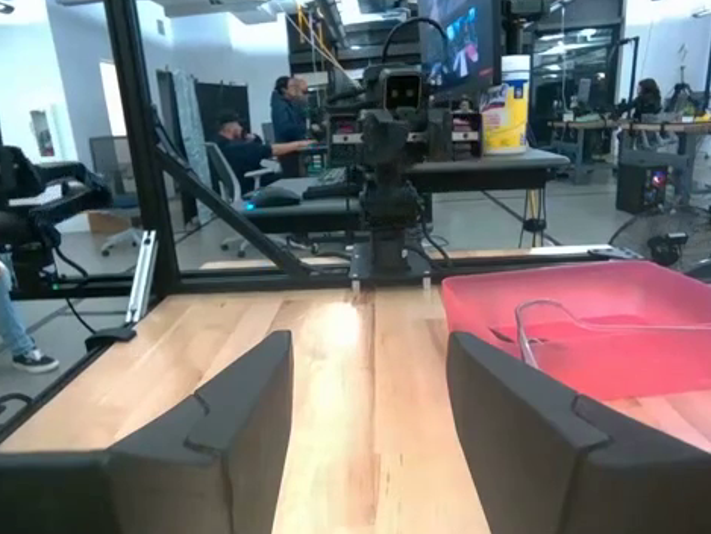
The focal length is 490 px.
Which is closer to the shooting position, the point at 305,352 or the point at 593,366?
the point at 593,366

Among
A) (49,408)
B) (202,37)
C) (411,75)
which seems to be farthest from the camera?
(202,37)

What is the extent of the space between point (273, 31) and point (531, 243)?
445.6 centimetres

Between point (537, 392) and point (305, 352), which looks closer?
point (537, 392)

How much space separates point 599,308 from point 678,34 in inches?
205.83

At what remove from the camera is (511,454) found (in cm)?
7.8

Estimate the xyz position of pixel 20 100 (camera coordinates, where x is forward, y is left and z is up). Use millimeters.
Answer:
(4281, 3063, 1517)

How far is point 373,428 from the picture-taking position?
42.0cm

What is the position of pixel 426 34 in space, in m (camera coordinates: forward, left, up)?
(1.388, -0.198, 0.654)

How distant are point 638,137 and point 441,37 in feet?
13.34

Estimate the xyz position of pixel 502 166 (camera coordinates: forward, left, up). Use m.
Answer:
(1.040, -0.305, 0.210)

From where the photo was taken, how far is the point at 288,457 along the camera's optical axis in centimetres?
38.9

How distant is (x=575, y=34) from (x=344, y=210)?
4936 mm

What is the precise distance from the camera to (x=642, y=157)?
424.9 centimetres

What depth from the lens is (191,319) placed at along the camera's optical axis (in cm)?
68.1

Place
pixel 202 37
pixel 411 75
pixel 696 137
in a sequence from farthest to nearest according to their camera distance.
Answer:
pixel 202 37
pixel 696 137
pixel 411 75

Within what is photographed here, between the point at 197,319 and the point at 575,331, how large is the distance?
487mm

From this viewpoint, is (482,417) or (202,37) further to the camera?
(202,37)

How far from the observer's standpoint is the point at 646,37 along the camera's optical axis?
4745mm

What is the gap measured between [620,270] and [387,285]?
0.31m

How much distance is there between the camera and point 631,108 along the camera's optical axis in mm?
4715

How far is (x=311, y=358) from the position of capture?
54.7 cm

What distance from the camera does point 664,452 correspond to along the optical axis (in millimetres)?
60
